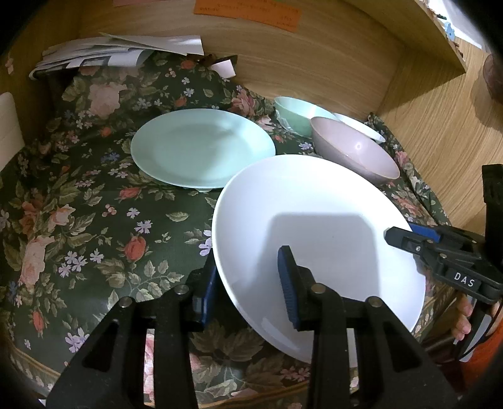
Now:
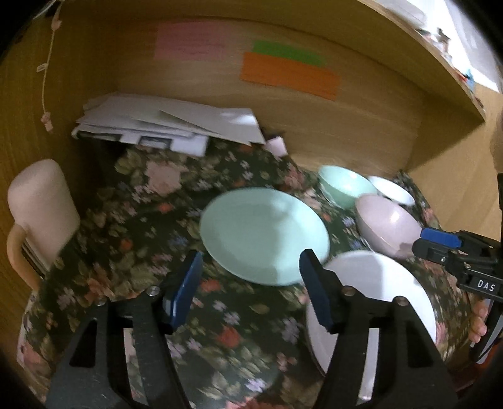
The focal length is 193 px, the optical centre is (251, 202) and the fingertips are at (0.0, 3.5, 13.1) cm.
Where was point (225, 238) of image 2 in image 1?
[158, 151]
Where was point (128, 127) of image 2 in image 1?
[75, 56]
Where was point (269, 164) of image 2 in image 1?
[213, 82]
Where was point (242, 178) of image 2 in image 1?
[184, 96]
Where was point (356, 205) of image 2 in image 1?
[313, 125]
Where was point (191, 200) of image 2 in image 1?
[133, 122]
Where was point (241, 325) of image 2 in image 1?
[152, 234]
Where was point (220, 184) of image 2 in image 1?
[160, 103]
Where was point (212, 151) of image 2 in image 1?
[151, 68]
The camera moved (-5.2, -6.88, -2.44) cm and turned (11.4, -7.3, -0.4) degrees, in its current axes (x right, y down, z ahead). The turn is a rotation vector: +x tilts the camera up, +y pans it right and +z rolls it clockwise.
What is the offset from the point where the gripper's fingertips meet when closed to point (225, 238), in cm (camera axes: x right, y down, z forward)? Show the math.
Same point in image 1: (158, 151)
Lens distortion: too large to triangulate
Depth ≈ 26.3 cm
Right of the camera = (x - centre x) × depth / focal length = (225 - 251) × 26.3 / 193 = -3.5 cm
Down from the camera = (y - centre y) × depth / focal length = (238 - 202) × 26.3 / 193 = 4.9 cm
From the fingertips = (right, down, depth) - fingertips = (-3.5, 4.9, 26.3) - (0.0, 3.5, 13.1) = (-3.5, 1.4, 13.2) cm
If I closed now, would that point be between the fingertips? no
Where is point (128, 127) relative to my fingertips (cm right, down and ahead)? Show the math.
Same point in image 1: (75, 56)
Lens distortion: too large to triangulate
Depth ≈ 19.8 cm
Right of the camera ≈ -15.9 cm
Down from the camera ≈ -9.7 cm
From the fingertips = (right, down, depth) - fingertips = (-15.9, -9.7, 19.8) - (0.0, 3.5, 13.1) = (-15.9, -13.2, 6.7) cm
If I closed now, would that point be between the fingertips? no
